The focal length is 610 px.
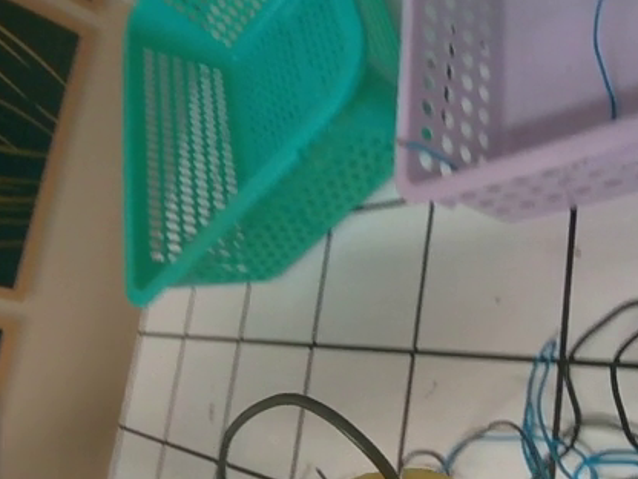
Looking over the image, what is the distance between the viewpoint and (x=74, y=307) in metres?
0.720

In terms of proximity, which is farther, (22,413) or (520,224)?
(22,413)

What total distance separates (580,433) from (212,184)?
37.7cm

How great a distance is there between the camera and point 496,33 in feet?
1.202

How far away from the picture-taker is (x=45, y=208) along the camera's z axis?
2.345 feet

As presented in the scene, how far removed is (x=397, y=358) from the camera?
37.2 centimetres

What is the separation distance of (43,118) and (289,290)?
16.25 inches

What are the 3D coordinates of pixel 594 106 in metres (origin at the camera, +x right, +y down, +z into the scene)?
(0.145, -0.070, 0.309)

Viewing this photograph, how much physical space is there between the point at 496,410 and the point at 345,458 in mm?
119

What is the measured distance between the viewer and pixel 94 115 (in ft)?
2.486

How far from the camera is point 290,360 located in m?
0.456

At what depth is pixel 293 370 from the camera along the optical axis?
0.451 metres

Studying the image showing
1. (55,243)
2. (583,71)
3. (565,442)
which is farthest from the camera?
(55,243)

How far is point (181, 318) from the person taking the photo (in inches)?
24.01

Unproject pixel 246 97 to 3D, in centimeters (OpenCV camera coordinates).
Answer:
(-7.0, -13.8, 61.8)

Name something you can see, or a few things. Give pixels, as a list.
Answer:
- black cable (293, 398)
- single blue cable (595, 33)
- lilac basket (631, 160)

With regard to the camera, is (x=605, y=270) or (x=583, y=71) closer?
(x=605, y=270)

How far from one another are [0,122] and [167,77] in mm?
221
